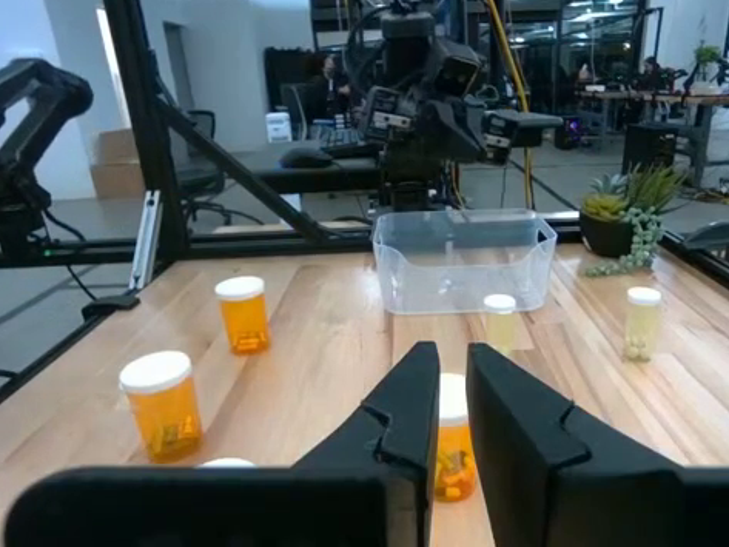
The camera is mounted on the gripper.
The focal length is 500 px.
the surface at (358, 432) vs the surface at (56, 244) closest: The surface at (358, 432)
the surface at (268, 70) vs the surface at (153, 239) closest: The surface at (153, 239)
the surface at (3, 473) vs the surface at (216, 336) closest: The surface at (3, 473)
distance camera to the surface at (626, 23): 155 inches
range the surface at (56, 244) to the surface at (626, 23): 179 inches
